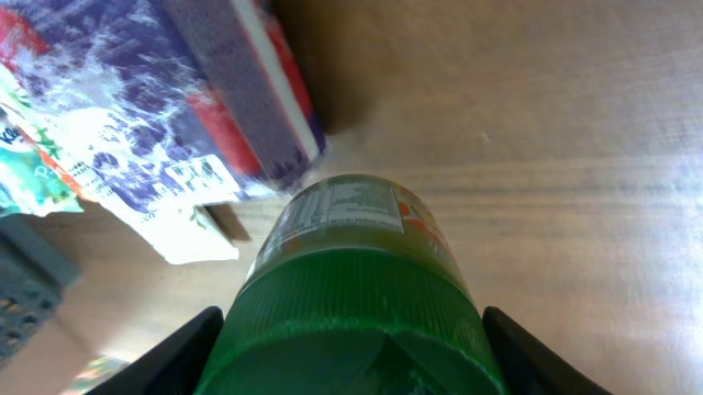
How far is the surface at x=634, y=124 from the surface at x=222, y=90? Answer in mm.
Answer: Estimated: 155 mm.
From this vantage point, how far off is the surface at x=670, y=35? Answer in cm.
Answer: 11.4 cm, roughly.
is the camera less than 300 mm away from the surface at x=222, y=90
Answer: Yes.
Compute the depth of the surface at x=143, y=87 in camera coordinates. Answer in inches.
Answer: Maybe 5.2 in.
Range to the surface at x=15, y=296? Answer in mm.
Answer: 418 mm from the camera.
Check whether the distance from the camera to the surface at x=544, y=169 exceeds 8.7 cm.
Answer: Yes.
